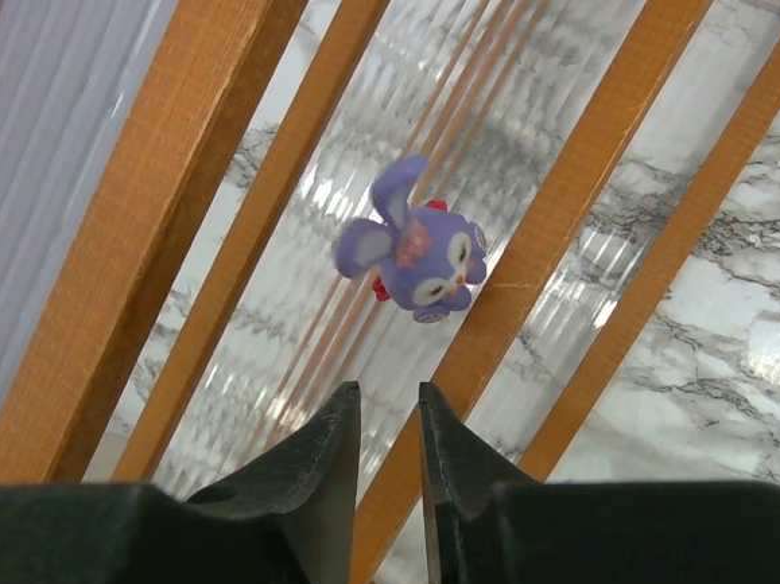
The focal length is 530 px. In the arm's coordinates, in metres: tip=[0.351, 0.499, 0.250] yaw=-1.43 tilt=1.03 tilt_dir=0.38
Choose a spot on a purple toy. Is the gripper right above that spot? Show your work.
Purple toy: pixel (426, 249)
Going straight down, the gripper lands at: (526, 387)
Offset right in the image ≈ 0.004 m
Offset up in the image ≈ 0.047 m
Image right, in the arm's axes = (cos(yaw), sin(yaw)) = (cos(-1.43), sin(-1.43)) = (0.140, -0.990)
Image up, in the arm's axes = (-sin(yaw), cos(yaw)) = (0.990, 0.140)
Move = offset right · image right + offset up · image up = 0.004 · (0.140, -0.990) + 0.047 · (0.990, 0.140) = (0.047, 0.003) m
Goal = tip + move = (0.351, 0.499) + (0.047, 0.003) = (0.398, 0.502) m
Length of the move = √(0.047² + 0.003²) = 0.047 m
Lined up (within 0.02 m)? 0.047 ≥ 0.02, so no
